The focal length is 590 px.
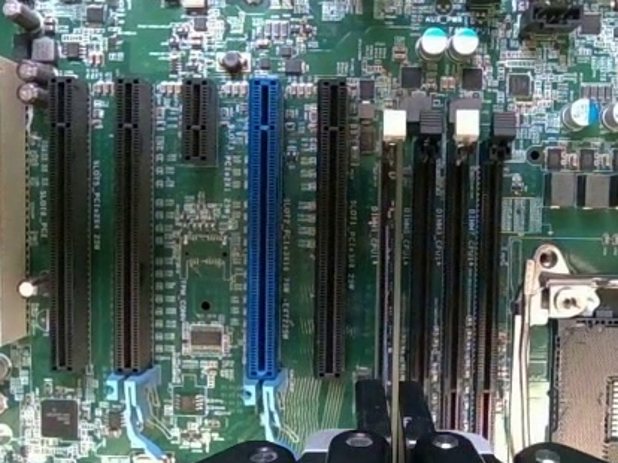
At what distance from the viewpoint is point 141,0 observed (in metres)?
0.187

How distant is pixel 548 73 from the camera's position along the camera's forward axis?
0.179 meters

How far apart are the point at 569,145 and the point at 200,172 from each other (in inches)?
4.58

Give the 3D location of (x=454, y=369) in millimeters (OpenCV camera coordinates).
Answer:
(46, 43, 181)

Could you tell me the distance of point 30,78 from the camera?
181mm

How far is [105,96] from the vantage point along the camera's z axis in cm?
18.9

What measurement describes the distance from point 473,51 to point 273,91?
6.1cm

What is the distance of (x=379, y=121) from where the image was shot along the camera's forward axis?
0.601ft

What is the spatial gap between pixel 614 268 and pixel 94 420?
17.3 centimetres

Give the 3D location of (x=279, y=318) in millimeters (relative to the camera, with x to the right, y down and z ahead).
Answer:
(-9, 28, 188)

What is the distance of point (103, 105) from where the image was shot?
189mm

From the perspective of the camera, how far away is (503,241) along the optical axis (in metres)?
0.182

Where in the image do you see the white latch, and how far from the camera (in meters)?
(393, 123), 0.165 meters

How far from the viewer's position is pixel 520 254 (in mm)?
181

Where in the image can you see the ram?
[396,315]

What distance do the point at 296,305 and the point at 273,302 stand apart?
1.0 centimetres
